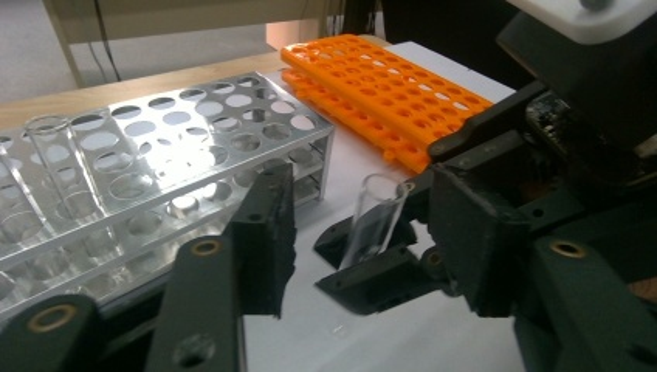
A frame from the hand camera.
Judging by eye, the spot at pixel (611, 93) is 82mm from the camera.
Judging by eye, the spot at pixel (41, 261) is 163mm from the camera.
Judging by eye, the spot at pixel (648, 112) is 82mm from the camera.
Judging by eye, the spot at pixel (535, 61) is 95mm from the camera.
Judging by eye, the spot at pixel (70, 121) is 209mm from the camera.
Judging by eye, the spot at pixel (584, 17) is 69mm from the camera.
